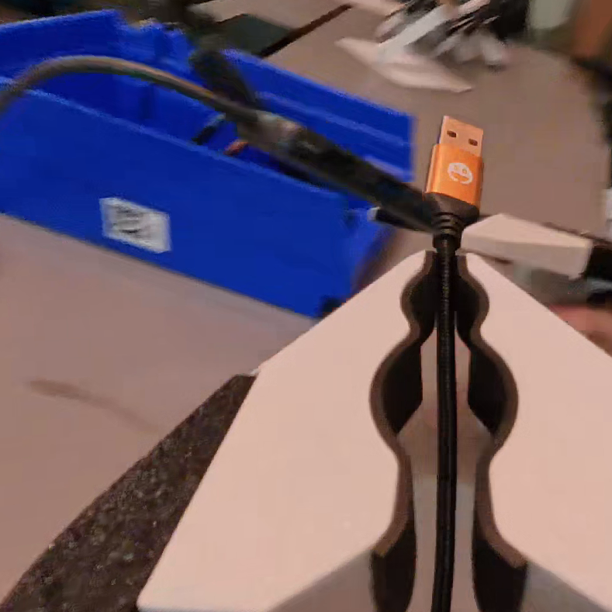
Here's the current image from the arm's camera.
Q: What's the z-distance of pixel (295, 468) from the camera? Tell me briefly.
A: About 8.3 centimeters from the camera.
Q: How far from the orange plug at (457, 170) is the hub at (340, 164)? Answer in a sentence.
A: It's about 5.8 centimeters.
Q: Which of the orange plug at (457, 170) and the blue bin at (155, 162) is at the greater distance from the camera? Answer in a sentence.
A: The blue bin is the more distant one.
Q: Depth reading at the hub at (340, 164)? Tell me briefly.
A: Depth: 20.6 centimeters.
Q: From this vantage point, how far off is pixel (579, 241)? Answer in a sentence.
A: Pixel (579, 241) sits about 24.0 centimeters away.
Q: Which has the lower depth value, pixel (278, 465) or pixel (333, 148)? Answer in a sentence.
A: Pixel (278, 465) sits closer.
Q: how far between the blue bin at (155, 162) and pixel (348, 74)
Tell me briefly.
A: Roughly 67.6 centimeters in a straight line.
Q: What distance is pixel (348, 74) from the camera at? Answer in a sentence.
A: The camera is 101.5 centimeters from pixel (348, 74).
